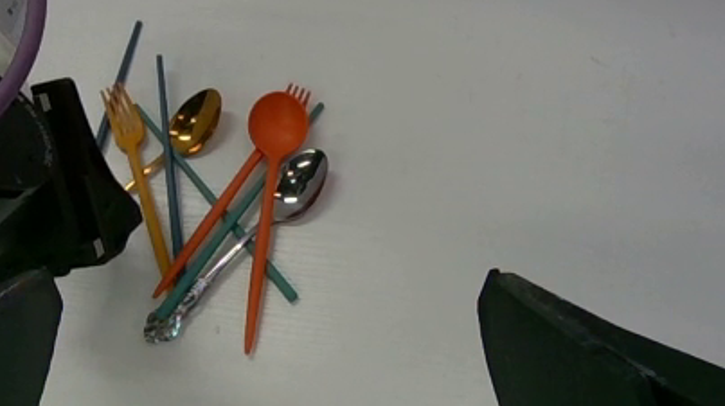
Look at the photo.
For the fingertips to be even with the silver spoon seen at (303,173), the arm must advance 22.7 cm.
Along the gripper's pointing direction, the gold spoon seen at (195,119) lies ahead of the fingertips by 27.4 cm.
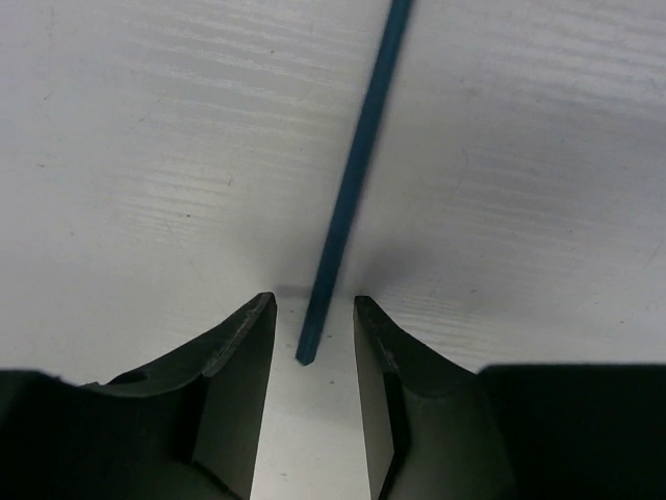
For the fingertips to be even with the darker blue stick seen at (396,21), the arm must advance 3.5 cm.
